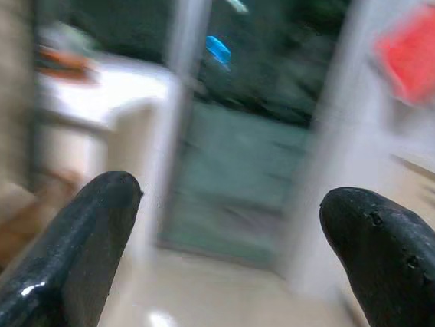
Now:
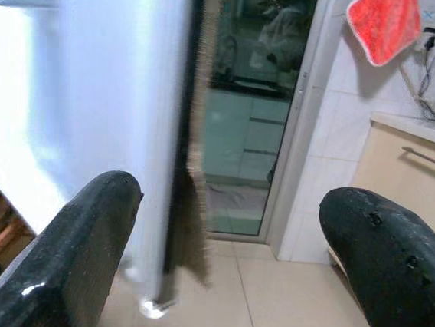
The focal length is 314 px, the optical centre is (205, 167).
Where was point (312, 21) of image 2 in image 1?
[345, 52]
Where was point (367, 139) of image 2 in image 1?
[393, 177]
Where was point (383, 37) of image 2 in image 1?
[417, 74]
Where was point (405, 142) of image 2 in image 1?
[429, 182]
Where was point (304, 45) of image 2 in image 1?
[334, 75]
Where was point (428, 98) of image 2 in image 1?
out of view
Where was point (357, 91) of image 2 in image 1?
[385, 126]
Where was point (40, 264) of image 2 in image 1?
on the gripper
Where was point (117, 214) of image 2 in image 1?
on the gripper
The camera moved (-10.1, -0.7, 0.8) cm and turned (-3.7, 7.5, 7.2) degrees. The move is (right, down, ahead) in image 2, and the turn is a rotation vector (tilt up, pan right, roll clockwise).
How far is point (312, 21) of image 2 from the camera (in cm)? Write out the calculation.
Same point in image 1: (345, 52)
Lens distortion: small
Corrected for the turn = (345, 52) rotated by (3.7, -7.5, -7.2) degrees = (285, 20)
Disparity in x = 285 - 312 = -27 px
Pixels from centre = 285 - 205 = 80 px
Depth = (focal length * move right - pixels from centre * move ahead) / disparity = (314 * (-10.1) - 80 * 0.8) / (-27) = (-3171.4 - 64) / (-27) = -3235.4 / (-27) = 119.8 cm
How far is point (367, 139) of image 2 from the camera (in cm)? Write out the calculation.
Same point in image 1: (393, 177)
Lens distortion: small
Corrected for the turn = (393, 177) rotated by (3.7, -7.5, -7.2) degrees = (340, 137)
Disparity in x = 340 - 367 = -27 px
Pixels from centre = 340 - 205 = 135 px
Depth = (focal length * move right - pixels from centre * move ahead) / disparity = (314 * (-10.1) - 135 * 0.8) / (-27) = (-3171.4 - 108) / (-27) = -3279.4 / (-27) = 121.5 cm
